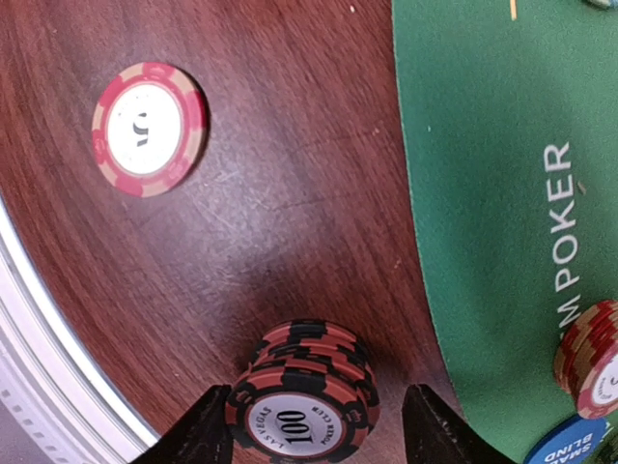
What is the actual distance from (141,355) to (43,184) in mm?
74

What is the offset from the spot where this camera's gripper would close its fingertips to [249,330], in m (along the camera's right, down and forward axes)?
(-0.022, -0.023, 0.005)

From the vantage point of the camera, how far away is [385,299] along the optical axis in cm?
9.2

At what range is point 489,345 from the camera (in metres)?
0.09

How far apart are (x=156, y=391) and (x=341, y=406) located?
7.9cm

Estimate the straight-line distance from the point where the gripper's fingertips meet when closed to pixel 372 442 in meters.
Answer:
0.04

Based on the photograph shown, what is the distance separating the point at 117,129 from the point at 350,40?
71 mm

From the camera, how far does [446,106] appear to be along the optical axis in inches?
3.00

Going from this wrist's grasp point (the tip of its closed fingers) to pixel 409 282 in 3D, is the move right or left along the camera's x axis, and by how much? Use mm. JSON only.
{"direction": "right", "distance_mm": 26}

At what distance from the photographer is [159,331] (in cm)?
10.1

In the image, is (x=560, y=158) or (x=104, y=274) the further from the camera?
(x=104, y=274)

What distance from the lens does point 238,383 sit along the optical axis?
0.257ft

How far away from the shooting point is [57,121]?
0.282 ft

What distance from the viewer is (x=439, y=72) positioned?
0.243 ft

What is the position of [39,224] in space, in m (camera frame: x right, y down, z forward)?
(-0.106, -0.002, 0.096)

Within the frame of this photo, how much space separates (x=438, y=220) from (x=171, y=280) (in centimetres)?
8.1

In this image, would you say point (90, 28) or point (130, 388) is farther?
point (130, 388)

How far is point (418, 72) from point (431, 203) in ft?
0.11

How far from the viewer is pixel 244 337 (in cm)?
9.8

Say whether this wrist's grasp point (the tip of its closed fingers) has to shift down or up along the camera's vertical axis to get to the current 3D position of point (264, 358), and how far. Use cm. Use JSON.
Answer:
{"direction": "up", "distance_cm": 1.9}

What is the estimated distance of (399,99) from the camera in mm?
77

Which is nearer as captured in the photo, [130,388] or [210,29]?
[210,29]

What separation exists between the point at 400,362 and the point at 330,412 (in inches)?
1.29

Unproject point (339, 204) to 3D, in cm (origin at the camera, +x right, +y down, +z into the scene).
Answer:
(0.7, -0.7, 8.6)

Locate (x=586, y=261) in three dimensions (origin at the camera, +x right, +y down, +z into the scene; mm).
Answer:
(90, 11, 82)
